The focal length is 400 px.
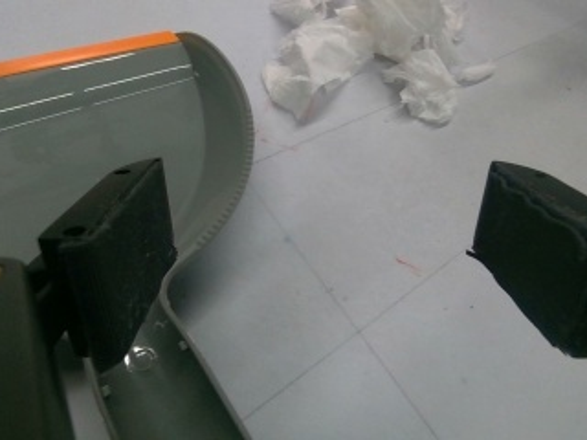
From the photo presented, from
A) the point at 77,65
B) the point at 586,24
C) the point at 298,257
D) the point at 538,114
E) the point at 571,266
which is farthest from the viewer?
the point at 586,24

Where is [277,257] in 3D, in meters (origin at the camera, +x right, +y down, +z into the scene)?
(-0.007, 0.016, 0.171)

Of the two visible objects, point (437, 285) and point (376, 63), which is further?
point (376, 63)

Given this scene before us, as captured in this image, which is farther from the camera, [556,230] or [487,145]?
[487,145]

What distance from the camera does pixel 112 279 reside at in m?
0.073

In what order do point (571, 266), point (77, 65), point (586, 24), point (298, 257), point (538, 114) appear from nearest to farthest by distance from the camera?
1. point (571, 266)
2. point (298, 257)
3. point (77, 65)
4. point (538, 114)
5. point (586, 24)

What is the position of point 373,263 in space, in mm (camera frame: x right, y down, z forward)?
(36, 19, 179)

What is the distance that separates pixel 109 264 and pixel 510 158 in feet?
0.771

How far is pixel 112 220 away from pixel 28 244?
0.104m

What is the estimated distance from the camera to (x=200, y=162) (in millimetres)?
188

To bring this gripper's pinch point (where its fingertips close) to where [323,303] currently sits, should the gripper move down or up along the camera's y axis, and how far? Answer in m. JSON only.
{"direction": "down", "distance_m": 0.039}

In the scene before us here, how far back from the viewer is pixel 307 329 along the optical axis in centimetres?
15.8

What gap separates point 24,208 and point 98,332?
0.116 m

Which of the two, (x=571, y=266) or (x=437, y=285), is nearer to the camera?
(x=571, y=266)

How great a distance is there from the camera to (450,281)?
0.597 feet

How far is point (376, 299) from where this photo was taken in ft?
0.558

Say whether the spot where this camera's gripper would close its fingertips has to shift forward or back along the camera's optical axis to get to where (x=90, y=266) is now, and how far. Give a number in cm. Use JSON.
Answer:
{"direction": "back", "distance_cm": 3.9}

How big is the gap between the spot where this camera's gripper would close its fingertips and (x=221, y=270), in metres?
0.071

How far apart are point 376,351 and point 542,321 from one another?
8.6 centimetres

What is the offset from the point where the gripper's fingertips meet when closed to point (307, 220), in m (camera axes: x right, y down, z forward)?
(0.000, 0.005, 0.076)

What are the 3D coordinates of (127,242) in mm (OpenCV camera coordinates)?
(-33, 5, 80)

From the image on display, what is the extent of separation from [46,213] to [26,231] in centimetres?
1.0

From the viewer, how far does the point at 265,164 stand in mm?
195

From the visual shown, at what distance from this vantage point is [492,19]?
1.049ft

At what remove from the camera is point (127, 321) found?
0.258ft

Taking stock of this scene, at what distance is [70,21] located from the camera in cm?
21.8
